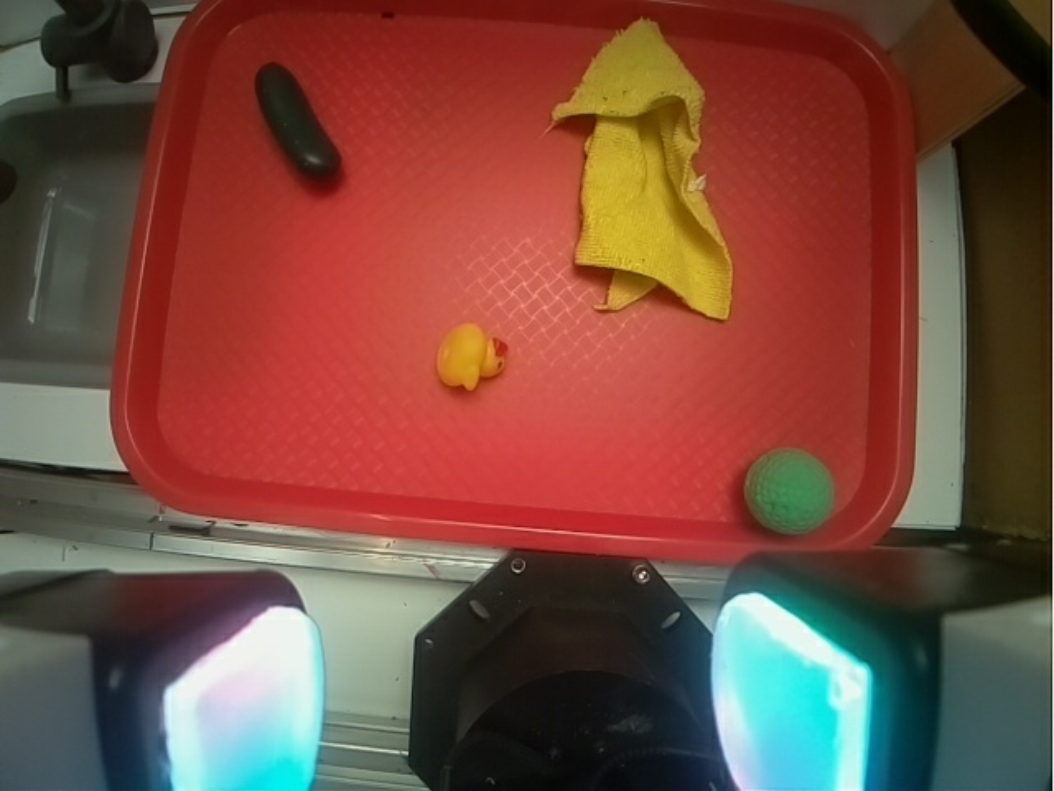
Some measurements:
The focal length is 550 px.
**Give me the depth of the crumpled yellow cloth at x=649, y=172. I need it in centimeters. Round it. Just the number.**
28

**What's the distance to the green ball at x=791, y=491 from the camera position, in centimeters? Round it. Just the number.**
25

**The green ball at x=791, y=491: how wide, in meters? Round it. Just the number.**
0.04

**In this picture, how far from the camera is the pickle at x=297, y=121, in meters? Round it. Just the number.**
0.27

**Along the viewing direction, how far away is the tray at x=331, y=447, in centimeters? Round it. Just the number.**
28

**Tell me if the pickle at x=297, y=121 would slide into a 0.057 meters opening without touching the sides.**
Yep.

